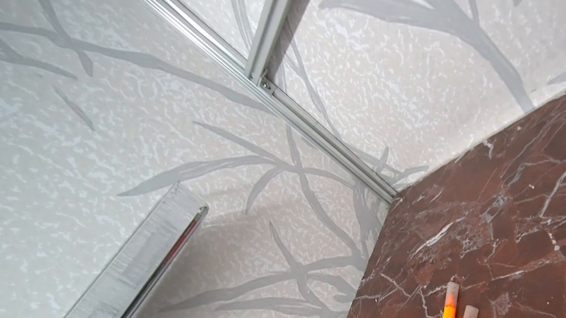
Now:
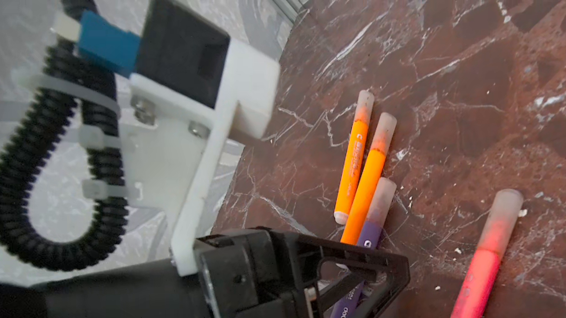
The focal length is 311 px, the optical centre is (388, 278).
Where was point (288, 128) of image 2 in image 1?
[389, 292]
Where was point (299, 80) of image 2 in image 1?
[396, 254]
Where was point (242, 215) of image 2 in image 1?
out of view
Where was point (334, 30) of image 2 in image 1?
[423, 220]
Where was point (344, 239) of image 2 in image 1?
out of view
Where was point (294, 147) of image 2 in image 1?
[395, 310]
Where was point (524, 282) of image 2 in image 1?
out of view
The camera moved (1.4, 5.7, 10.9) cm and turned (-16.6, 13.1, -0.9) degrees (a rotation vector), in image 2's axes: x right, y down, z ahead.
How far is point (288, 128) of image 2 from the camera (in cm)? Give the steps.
Match in image 1: (389, 292)
Lens distortion: small, but non-square pixels can throw off triangulation
Depth: about 43.3 cm
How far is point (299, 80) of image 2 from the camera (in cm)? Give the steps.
Match in image 1: (396, 254)
Lens distortion: small, but non-square pixels can throw off triangulation
Depth: about 46.5 cm
